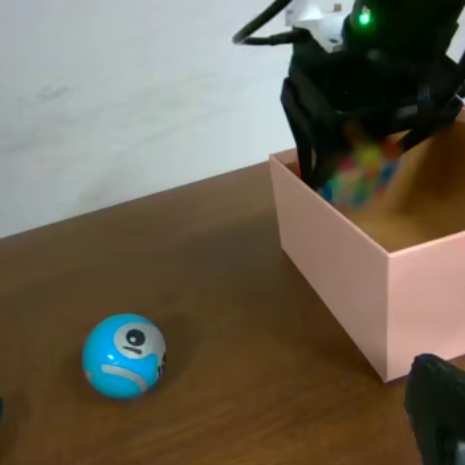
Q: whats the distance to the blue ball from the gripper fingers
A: 20.5 cm
